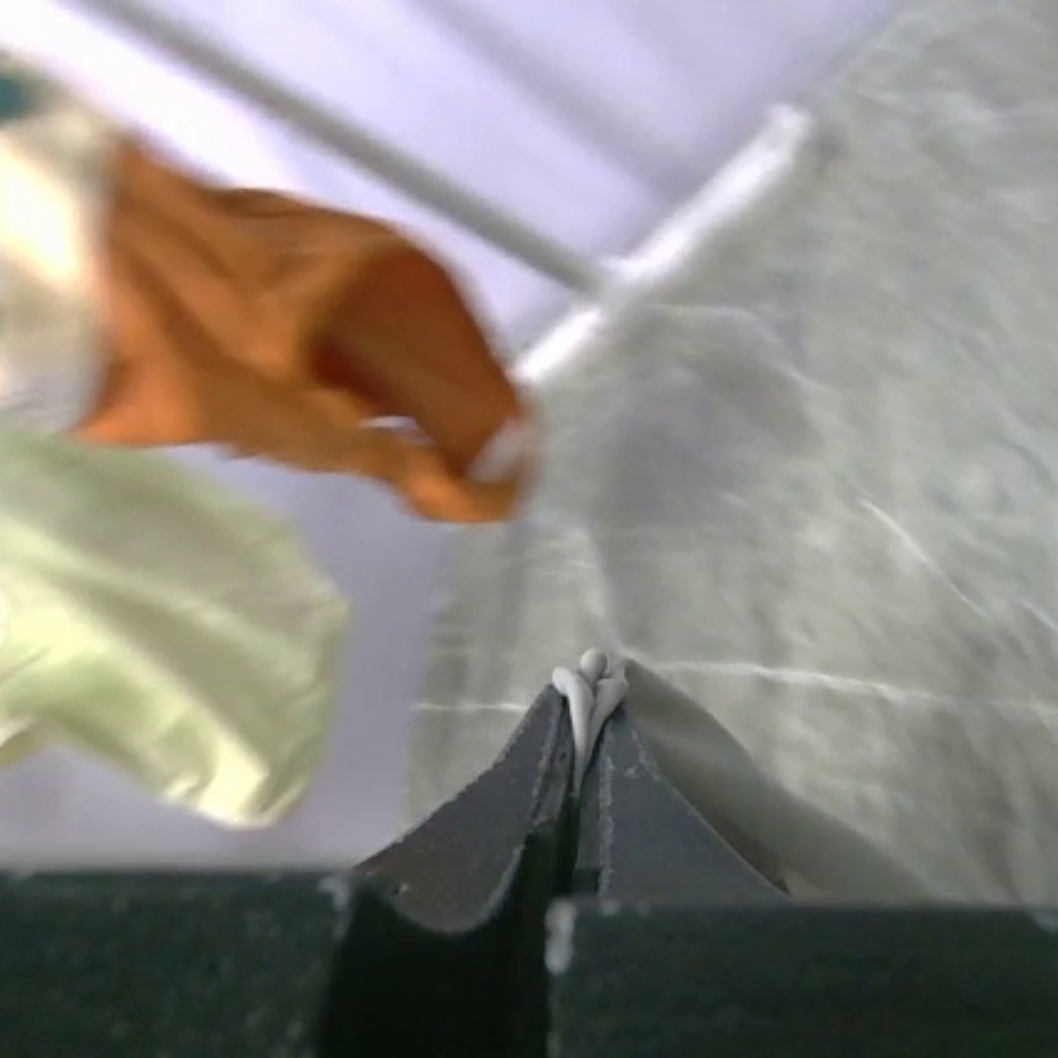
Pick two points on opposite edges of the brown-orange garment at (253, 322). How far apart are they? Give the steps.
Real size ≈ 16.9 cm
Opposite edges: (103, 288), (511, 381)
Size in the image = √((511 - 103)² + (381 - 288)²) = 418 px
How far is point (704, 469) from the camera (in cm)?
56.0
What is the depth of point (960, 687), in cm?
36.8
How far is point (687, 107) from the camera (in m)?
0.718
